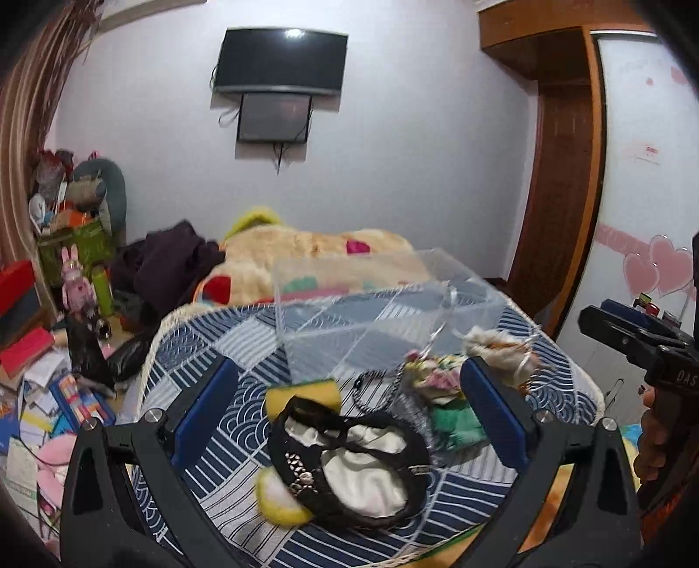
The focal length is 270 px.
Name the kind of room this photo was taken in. a cluttered bedroom
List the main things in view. A clear plastic box, a black-and-white fabric item, a yellow roll-shaped object, a dark beaded loop, bunched-up fabric items, a patterned cloth, a beige blanket, wall-mounted screens, a pink rabbit figure and gripper jaws.
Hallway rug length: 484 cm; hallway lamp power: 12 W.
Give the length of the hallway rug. 484 cm
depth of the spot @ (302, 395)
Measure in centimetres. 20.4 cm
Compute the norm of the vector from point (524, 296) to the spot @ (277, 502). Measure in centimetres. 247.9 cm
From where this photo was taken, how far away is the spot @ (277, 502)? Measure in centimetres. 12.7 cm
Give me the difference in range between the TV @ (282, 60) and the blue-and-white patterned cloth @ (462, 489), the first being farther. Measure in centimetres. 92.4 cm
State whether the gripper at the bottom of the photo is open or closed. open
